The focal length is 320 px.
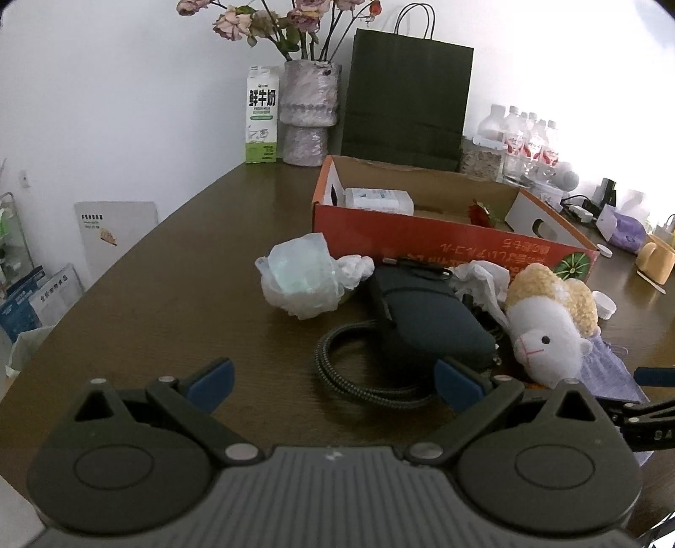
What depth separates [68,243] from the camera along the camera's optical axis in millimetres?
977

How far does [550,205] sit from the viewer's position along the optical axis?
612mm

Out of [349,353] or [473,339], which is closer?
[473,339]

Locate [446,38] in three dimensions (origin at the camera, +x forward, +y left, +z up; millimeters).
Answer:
(549, -270, 583)

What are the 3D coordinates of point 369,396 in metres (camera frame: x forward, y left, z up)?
(0.170, -0.020, -0.065)

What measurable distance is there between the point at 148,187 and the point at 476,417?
103.6 cm

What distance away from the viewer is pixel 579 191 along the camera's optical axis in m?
0.700

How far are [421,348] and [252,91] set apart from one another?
660 millimetres

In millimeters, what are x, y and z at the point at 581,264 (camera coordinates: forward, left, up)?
(275, -280, 20)

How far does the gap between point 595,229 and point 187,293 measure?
35.08 inches

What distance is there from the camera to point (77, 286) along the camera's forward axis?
107.8 cm

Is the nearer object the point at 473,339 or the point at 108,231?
the point at 473,339

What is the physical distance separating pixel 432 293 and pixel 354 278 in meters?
0.064

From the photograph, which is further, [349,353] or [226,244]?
[226,244]

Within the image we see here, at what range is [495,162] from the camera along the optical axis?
0.612 metres

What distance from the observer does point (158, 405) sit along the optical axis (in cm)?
7.4

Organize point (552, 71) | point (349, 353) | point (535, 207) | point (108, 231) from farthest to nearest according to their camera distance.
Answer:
1. point (108, 231)
2. point (552, 71)
3. point (535, 207)
4. point (349, 353)

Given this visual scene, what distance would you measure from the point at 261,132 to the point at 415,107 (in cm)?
34.2

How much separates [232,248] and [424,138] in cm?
48.1

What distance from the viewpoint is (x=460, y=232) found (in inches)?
10.49

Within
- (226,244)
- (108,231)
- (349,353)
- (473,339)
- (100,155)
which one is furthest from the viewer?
(108,231)

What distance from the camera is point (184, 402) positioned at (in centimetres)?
7.6

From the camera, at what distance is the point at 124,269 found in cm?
28.8
